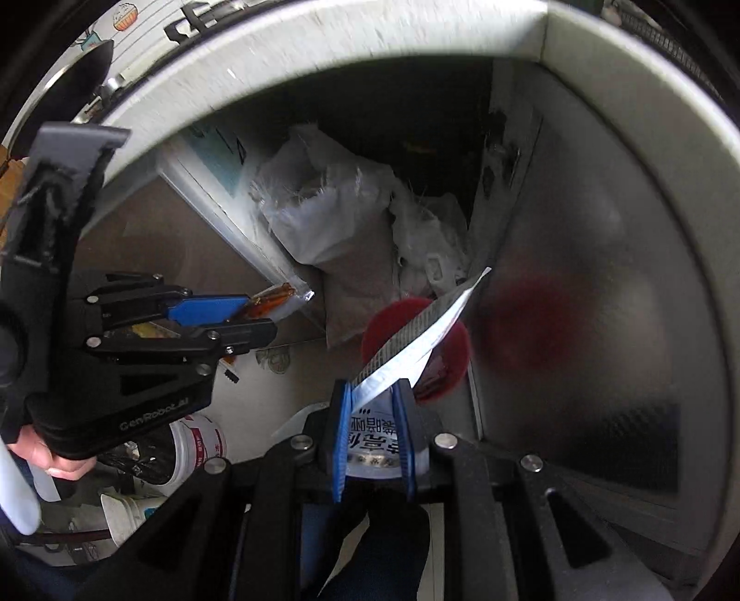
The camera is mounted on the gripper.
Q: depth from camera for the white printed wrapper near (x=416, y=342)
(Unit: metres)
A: 0.123 m.
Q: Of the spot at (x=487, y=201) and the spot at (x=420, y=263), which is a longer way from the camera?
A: The spot at (x=420, y=263), it's more distant.
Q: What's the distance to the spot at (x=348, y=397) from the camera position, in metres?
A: It's about 0.107 m away.
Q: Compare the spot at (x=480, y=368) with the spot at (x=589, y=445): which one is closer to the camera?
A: The spot at (x=589, y=445).
